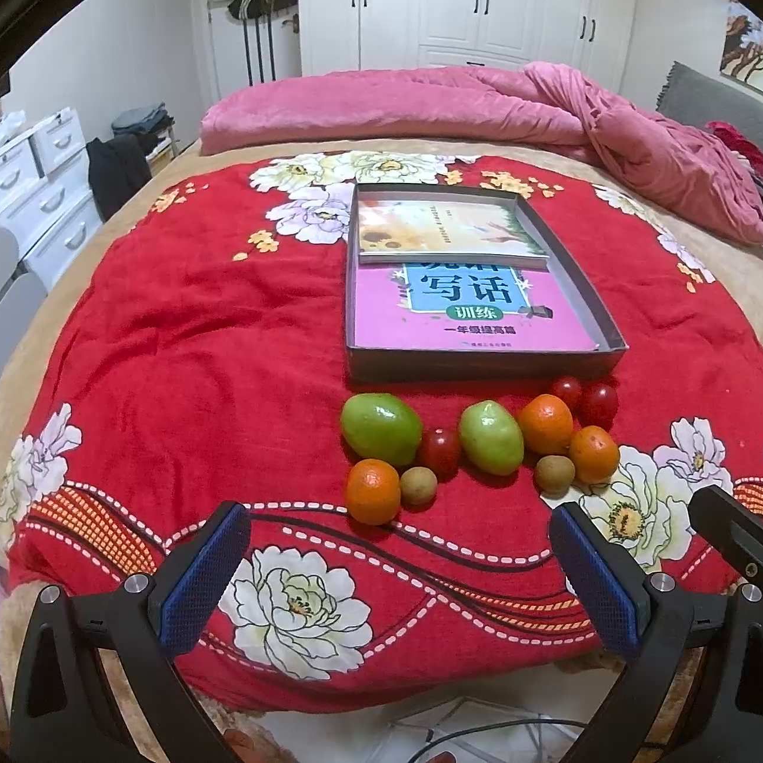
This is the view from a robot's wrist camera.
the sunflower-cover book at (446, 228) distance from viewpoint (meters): 0.382
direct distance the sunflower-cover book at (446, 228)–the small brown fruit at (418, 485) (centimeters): 30.3
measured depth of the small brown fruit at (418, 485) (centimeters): 21.4
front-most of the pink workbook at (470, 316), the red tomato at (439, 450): red tomato
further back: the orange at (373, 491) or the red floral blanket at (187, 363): red floral blanket
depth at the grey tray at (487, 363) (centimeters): 25.5
